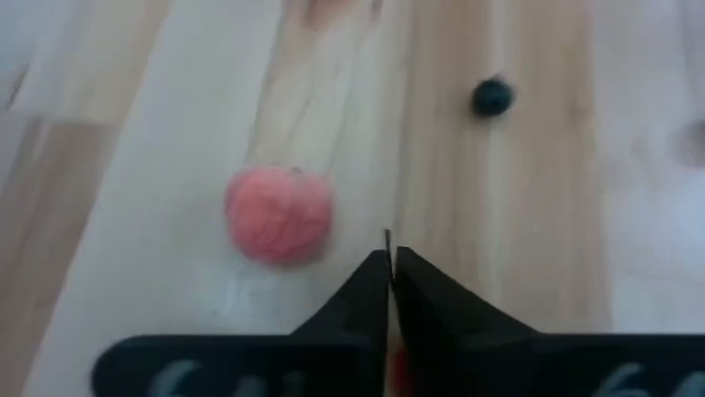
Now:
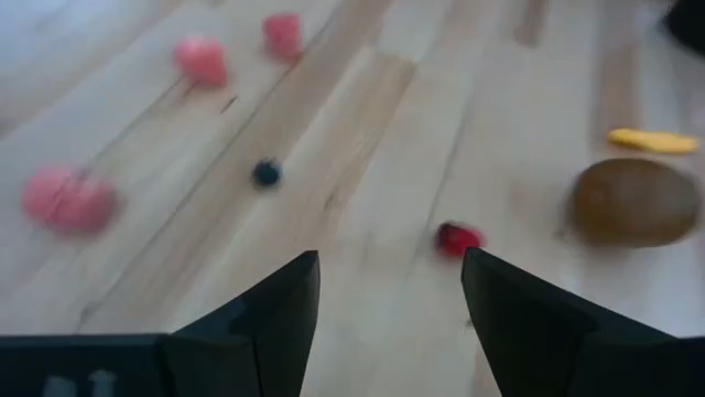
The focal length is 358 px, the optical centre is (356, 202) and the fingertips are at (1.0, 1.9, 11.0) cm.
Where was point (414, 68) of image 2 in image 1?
out of view
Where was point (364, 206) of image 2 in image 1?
[616, 105]
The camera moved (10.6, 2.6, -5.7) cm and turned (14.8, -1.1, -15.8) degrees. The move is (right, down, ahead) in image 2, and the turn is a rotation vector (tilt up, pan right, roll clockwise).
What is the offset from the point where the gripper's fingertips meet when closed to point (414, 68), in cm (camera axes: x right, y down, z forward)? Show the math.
Same point in image 1: out of view, so can't triangulate
Estimated depth ≈ 26.9 cm
Right of the camera = (x − centre x) × depth ÷ focal length = (414 − 356) × 26.9 ÷ 358 = 4.4 cm
Down from the camera = (y − centre y) × depth ÷ focal length = (68 − 202) × 26.9 ÷ 358 = -10.1 cm
Offset = (right, down, depth) − fingertips = (4.4, -10.1, 26.9) − (1.0, 1.9, 11.0) = (3.4, -12.0, 15.9) cm
Between the fingers? no
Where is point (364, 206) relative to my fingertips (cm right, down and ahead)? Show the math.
Same point in image 1: (616, 105)
Lens distortion: small
Without the rotation = (616, 105) rotated by (-14.8, 1.1, 15.8) degrees = (628, 273)
Disparity in x = 628 − 364 = 264 px
Pixels from centre = 628 − 356 = 272 px
Depth = (focal length × move right − pixels from centre × move ahead) ÷ disparity = (358 × 10.6 − 272 × (-5.7)) ÷ 264 = (3794.8 − (-1550.4)) ÷ 264 = 5345.2 ÷ 264 = 20.2 cm
Right of the camera = (x − centre x) × depth ÷ focal length = (364 − 356) × 20.2 ÷ 358 = 0.5 cm
Down from the camera = (y − centre y) × depth ÷ focal length = (206 − 202) × 20.2 ÷ 358 = 0.2 cm
Offset = (right, down, depth) − fingertips = (0.5, 0.2, 20.2) − (1.0, 1.9, 11.0) = (-0.5, -1.7, 9.2) cm
Between the fingers? no
